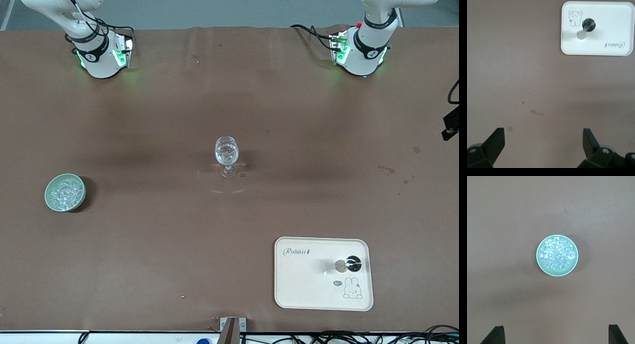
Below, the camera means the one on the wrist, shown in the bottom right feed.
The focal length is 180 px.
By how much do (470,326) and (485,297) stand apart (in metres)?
0.131

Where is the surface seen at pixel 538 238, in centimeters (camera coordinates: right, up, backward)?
(-4.1, 7.5, -61.9)

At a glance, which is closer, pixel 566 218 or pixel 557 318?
pixel 566 218

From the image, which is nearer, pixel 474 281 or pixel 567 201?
pixel 567 201

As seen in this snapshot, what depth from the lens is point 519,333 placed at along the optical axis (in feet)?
2.216

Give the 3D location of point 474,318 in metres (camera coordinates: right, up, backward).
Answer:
(-0.286, -0.218, -0.680)

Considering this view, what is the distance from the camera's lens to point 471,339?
0.694m

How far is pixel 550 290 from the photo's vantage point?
0.641 metres

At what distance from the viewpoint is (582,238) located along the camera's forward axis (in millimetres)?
606

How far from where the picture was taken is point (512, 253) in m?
0.634

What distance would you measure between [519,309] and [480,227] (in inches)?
12.77

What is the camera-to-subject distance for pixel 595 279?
0.622 metres

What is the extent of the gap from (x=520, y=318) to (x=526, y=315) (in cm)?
2.7

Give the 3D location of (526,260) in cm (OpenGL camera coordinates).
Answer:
(-8.3, -0.2, -63.3)

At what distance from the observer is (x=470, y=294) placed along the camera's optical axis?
66.8cm

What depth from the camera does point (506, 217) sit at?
0.618 meters

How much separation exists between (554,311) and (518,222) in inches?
13.60

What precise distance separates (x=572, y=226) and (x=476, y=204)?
0.332 m

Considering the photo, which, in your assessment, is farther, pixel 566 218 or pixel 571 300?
pixel 571 300

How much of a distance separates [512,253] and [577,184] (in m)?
0.322

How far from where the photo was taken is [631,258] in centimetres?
60.1
